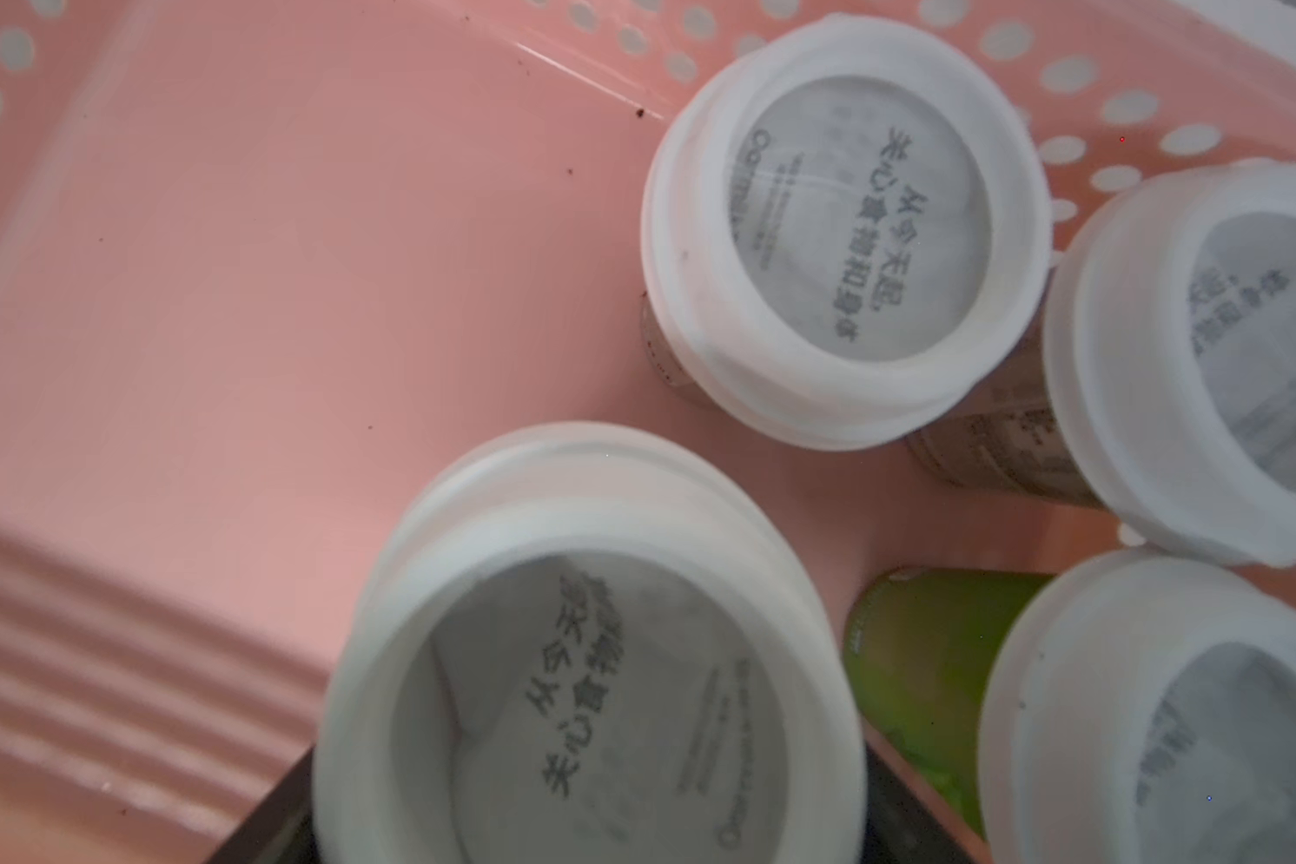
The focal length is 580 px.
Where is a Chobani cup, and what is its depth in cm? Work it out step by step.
Location: (1207, 407)
Edges: (1158, 178), (1158, 544)
Apparent span = 544 - 178 = 366 px
Physical span ≈ 6.4 cm
Distance = focal length · physical span / apparent span = 580 · 6.4 / 366 = 10.1 cm
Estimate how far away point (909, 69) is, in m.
0.108
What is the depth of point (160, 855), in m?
0.148
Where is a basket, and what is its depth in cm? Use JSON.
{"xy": [194, 172], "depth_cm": 16.4}
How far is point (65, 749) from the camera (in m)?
0.148
